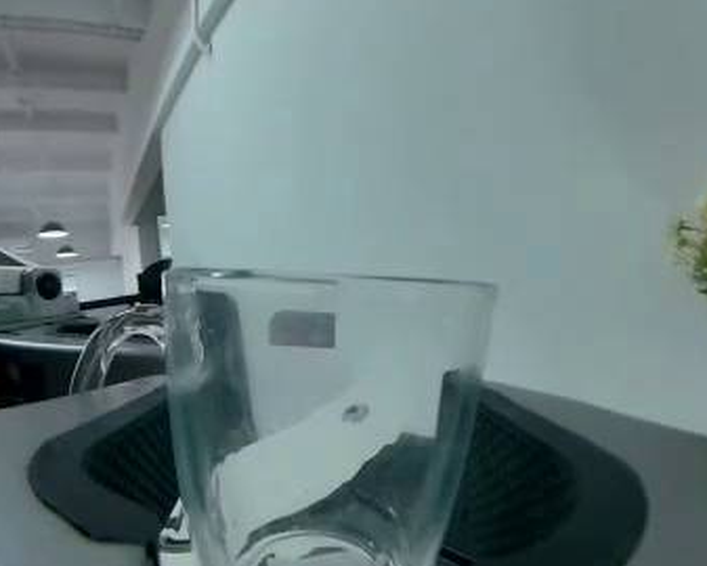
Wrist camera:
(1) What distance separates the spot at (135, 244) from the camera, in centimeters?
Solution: 427.0 centimeters
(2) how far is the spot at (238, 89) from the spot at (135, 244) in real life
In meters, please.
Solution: 4.560 meters
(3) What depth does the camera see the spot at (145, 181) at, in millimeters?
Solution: 2381 millimeters
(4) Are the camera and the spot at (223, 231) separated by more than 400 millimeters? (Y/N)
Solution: Y
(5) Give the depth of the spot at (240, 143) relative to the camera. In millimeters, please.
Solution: 897 millimeters
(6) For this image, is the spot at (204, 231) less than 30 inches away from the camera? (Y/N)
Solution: N
